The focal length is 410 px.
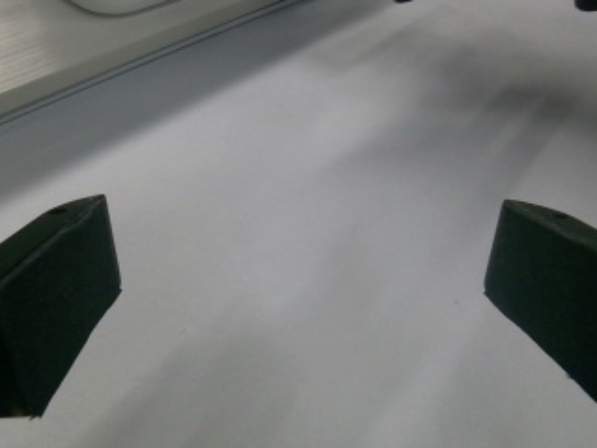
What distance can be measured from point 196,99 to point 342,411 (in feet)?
0.534

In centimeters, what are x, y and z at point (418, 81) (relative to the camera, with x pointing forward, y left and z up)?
(24.9, -7.2, 8.6)

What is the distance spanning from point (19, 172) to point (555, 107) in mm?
291

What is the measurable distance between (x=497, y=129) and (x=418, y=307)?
13.0 cm

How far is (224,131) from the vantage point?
198mm

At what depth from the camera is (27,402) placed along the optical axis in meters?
0.062

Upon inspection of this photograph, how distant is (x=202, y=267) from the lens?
0.495 feet

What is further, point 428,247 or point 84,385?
point 428,247

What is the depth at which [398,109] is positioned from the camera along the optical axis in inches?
9.02

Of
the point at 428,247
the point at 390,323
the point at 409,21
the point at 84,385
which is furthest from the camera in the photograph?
the point at 409,21

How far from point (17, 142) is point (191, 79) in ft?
0.301

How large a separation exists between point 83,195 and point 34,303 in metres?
0.111

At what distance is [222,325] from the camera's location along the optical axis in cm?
13.8

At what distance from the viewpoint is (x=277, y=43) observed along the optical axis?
253 millimetres

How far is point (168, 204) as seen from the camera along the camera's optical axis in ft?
0.546

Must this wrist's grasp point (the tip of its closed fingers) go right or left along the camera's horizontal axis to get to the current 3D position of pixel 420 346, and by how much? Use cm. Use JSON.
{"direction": "right", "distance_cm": 4.0}

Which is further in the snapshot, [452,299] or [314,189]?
[314,189]

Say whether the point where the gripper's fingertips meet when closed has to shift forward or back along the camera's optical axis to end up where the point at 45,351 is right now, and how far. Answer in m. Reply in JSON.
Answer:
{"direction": "back", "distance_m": 0.045}

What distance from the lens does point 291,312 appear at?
145 mm

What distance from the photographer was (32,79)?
17.6cm

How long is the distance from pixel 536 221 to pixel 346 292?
8.1 cm

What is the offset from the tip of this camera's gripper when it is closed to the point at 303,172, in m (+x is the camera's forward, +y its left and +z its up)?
(0.077, 0.001, 0.026)

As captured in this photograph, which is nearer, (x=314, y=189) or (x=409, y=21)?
(x=314, y=189)

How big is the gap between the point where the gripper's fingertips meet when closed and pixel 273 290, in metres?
0.046

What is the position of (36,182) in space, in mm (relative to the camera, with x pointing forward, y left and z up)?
(163, 110, 18)

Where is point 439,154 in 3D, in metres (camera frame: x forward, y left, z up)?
(0.210, -0.071, 0.036)

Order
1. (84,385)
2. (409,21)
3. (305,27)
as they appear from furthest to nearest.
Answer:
(409,21) > (305,27) > (84,385)
